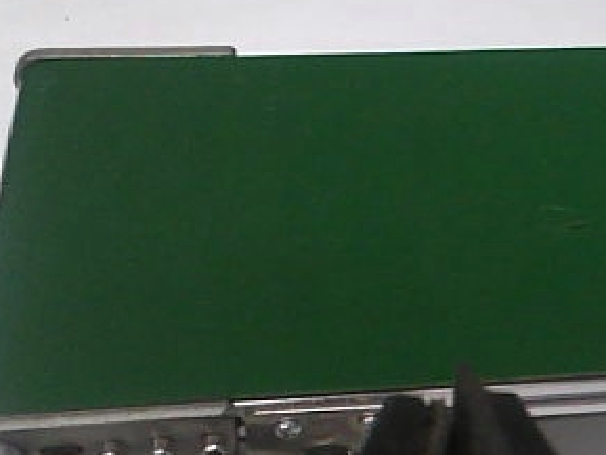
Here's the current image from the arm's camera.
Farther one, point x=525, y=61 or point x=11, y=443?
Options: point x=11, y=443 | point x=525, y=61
point x=525, y=61
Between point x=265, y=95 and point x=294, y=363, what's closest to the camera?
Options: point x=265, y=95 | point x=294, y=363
point x=294, y=363
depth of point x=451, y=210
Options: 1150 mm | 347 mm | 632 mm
347 mm
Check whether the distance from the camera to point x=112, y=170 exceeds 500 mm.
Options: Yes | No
No
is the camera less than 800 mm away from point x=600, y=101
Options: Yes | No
Yes
